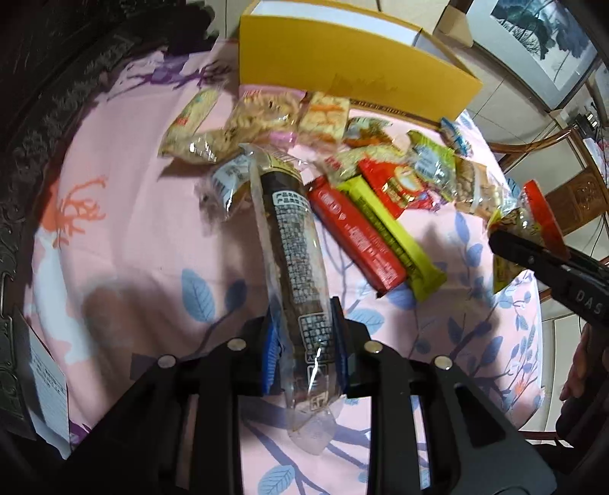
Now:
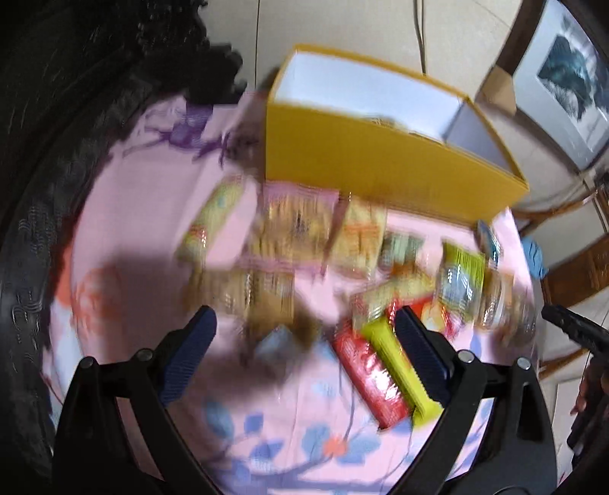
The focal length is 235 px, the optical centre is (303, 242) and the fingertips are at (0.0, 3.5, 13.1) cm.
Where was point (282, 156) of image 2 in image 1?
[255, 60]
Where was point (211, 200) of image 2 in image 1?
[191, 101]
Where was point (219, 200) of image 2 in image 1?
[197, 99]
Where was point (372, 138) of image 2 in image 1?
[333, 36]
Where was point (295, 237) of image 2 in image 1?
[268, 113]
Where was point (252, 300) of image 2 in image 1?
[230, 140]
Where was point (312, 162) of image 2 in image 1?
[280, 63]
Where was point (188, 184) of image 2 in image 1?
[170, 101]
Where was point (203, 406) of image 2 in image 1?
[179, 281]
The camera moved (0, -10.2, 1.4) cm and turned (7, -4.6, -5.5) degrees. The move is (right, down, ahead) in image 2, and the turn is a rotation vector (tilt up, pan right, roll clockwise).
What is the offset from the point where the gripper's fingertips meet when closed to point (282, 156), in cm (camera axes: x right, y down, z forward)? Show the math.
Match in image 1: (255, 60)
Lens distortion: too large to triangulate
Depth by eye ≈ 21.5 cm
Right of the camera ≈ -2.0 cm
Down from the camera ≈ -8.3 cm
Offset = (right, down, depth) − fingertips = (-2.0, -8.3, 21.5) − (0.0, 3.5, 13.1) = (-2.0, -11.8, 8.4) cm
Between the fingers? no
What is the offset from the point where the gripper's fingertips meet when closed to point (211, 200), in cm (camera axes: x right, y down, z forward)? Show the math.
Match in image 1: (191, 101)
Lens distortion: too large to triangulate
Depth by eye ≈ 22.5 cm
Right of the camera ≈ -9.5 cm
Down from the camera ≈ -4.4 cm
Offset = (right, down, depth) − fingertips = (-9.5, -4.4, 22.5) − (0.0, 3.5, 13.1) = (-9.5, -7.9, 9.4) cm
Between the fingers? no
